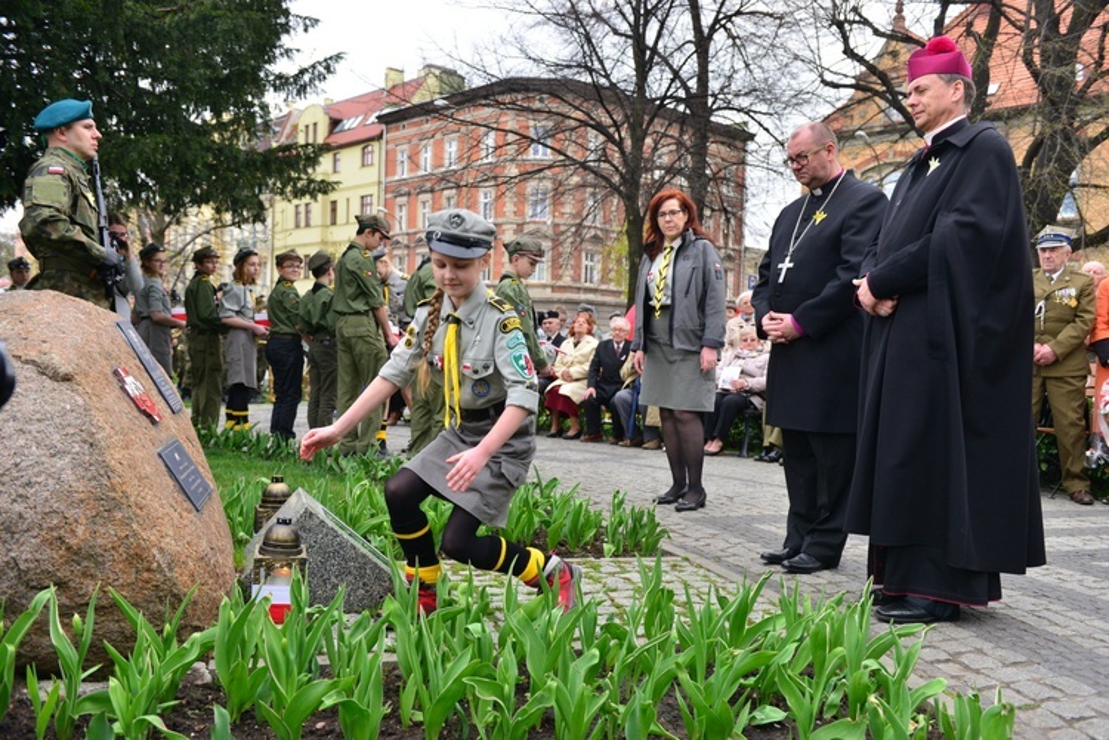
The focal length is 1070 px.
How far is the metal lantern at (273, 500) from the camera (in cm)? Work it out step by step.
Edges: (284, 481), (254, 531)
Real span: about 28.1 cm
Span in the image = sqrt((284 - 254)^2 + (531 - 481)^2) = 58 px
Distance from the camera = focal length * real span / span in the image = 1070 * 28.1 / 58 = 518.4 cm
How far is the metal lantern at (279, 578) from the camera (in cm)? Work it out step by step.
Edges: (285, 518), (277, 624)
Real span: about 37.8 cm
Span in the image = sqrt((285 - 277)^2 + (624 - 518)^2) = 106 px
Distance from the camera = focal length * real span / span in the image = 1070 * 37.8 / 106 = 381.6 cm
